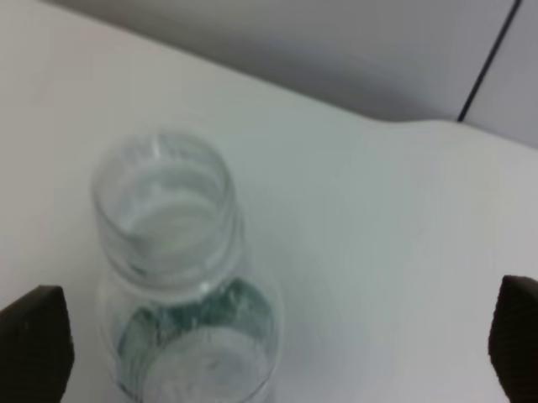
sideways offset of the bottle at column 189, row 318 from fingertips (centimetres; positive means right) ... -4.4
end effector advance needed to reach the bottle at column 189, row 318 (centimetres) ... 12.3
